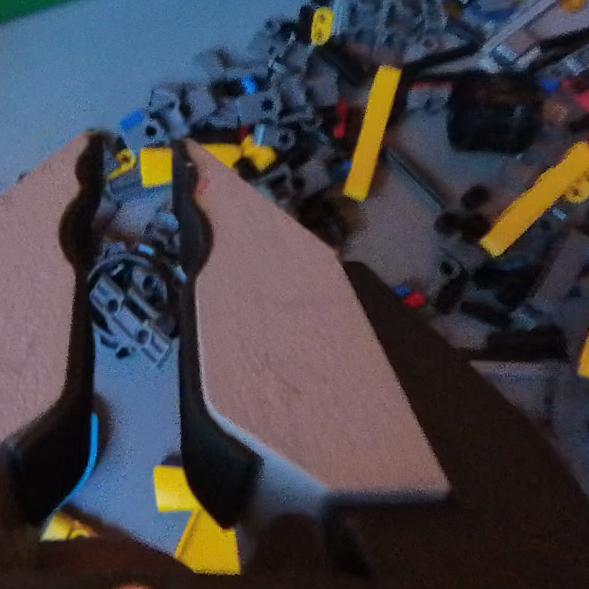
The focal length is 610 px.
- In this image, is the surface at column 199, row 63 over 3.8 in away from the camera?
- Yes.
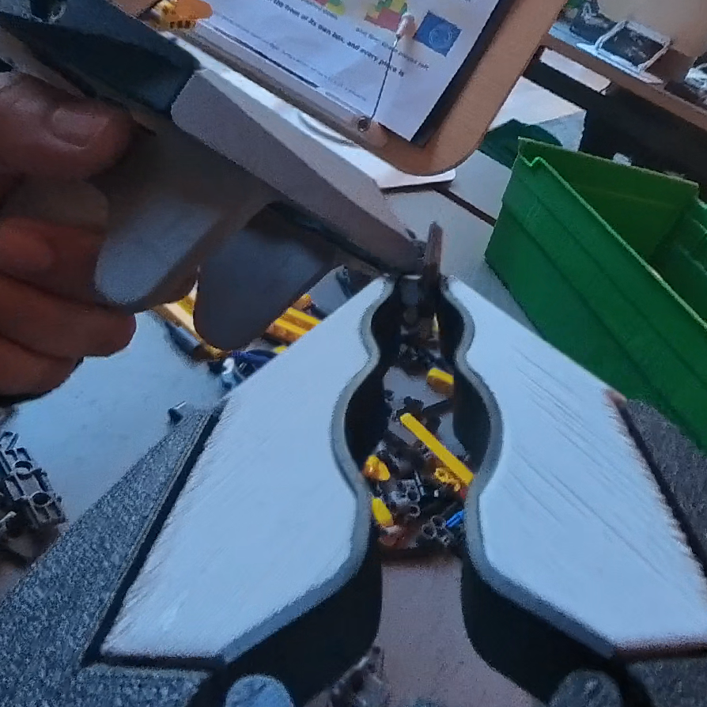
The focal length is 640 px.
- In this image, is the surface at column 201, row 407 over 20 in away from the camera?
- No.
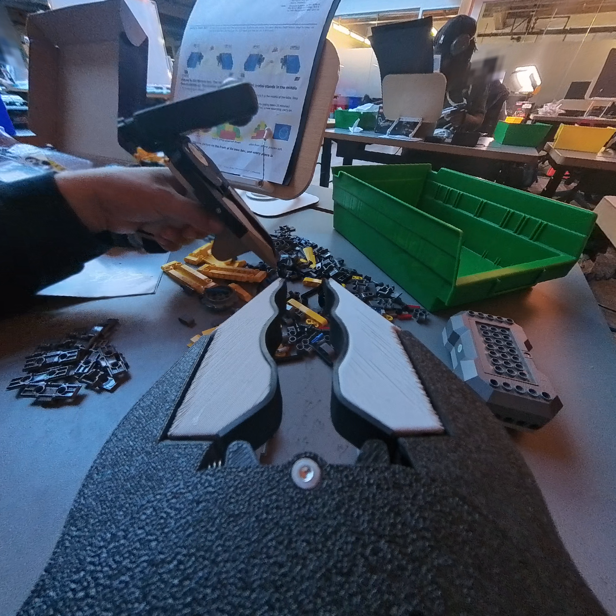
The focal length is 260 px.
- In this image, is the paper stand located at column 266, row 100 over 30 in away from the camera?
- No.
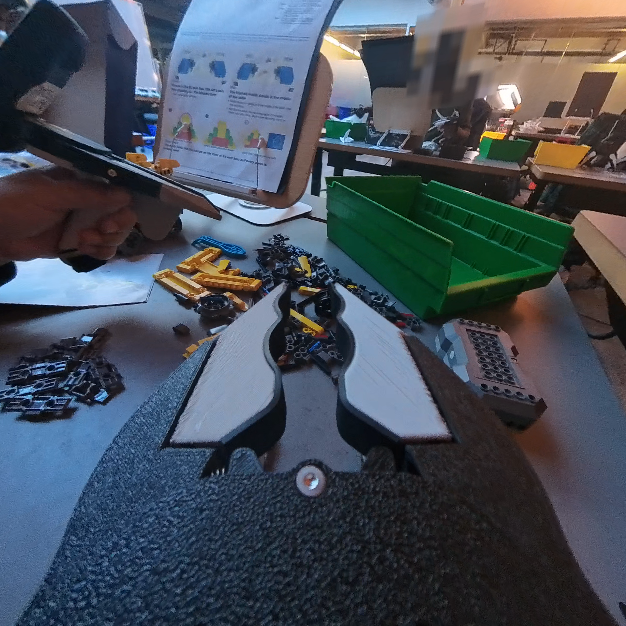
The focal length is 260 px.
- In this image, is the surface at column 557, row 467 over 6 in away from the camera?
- Yes.
